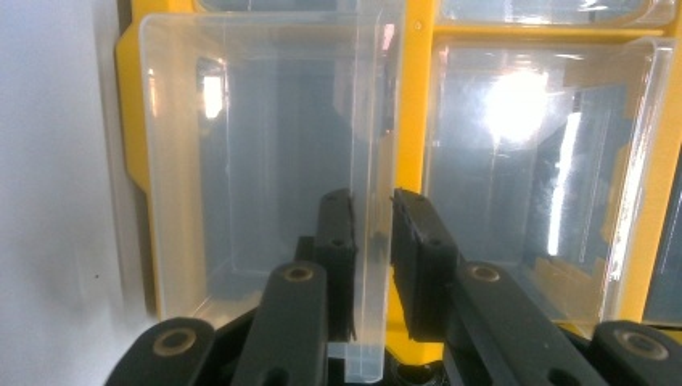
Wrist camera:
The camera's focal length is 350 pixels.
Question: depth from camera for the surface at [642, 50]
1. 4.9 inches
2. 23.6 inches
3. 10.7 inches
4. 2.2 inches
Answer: 1.

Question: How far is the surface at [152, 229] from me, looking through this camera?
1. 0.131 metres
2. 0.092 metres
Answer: 1.

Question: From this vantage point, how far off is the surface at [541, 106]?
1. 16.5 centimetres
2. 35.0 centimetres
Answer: 1.

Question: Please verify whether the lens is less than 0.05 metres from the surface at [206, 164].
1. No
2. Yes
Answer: 1.

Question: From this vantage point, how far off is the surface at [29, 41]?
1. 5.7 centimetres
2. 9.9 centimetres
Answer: 2.

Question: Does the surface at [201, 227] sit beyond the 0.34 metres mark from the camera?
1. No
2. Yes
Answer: 1.

